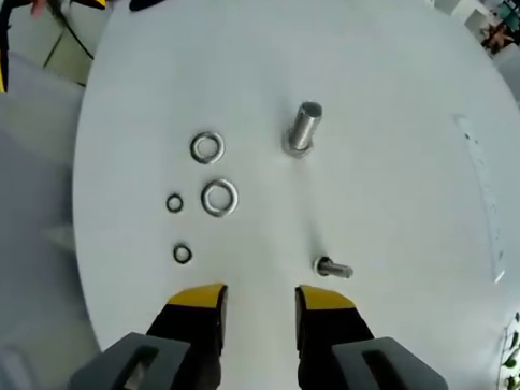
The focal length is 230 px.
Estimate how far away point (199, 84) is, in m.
0.247
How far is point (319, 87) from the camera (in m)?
0.250
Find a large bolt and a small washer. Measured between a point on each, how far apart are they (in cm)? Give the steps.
Large bolt: at (299, 145), depth ≈ 21.1 cm
Small washer: at (207, 135), depth ≈ 22.9 cm
Offset in the image plane ≈ 9.1 cm
Depth offset = 22.9 − 21.1 = 1.8 cm
Straight-line distance = √(offset in the image plane² + depth offset²) = √(9.1² + 1.8²) = 9.3 cm
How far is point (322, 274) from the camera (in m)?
0.192
